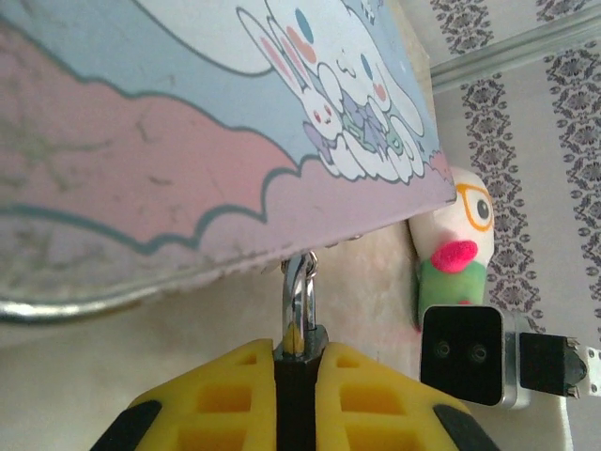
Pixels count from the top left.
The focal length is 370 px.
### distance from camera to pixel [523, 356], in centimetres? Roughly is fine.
15 centimetres.

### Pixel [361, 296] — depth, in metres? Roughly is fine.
0.28 metres.

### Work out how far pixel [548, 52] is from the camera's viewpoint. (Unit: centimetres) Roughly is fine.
61 centimetres.

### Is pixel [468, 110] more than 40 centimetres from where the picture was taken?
Yes.

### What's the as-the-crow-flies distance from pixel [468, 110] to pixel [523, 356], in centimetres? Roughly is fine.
63 centimetres.

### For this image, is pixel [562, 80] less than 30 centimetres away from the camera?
No.

